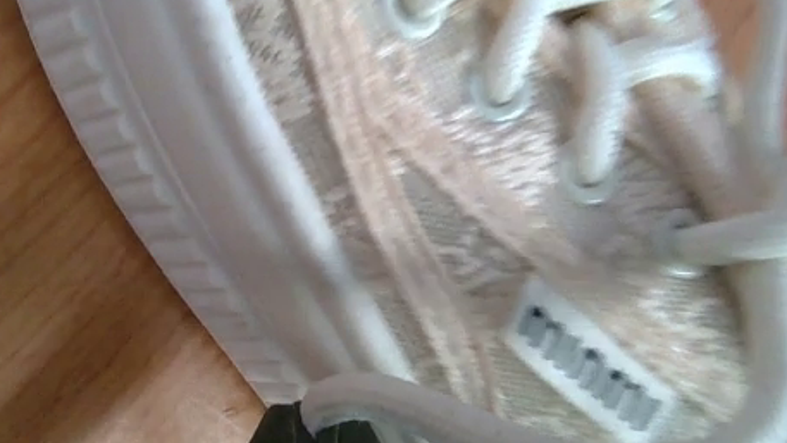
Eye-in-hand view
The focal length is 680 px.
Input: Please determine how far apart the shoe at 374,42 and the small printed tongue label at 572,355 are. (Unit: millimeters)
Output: 44 millimeters
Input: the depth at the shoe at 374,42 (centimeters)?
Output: 7.9 centimeters
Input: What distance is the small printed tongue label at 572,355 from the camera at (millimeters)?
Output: 81 millimeters
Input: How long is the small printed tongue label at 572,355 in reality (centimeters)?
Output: 2.4 centimeters
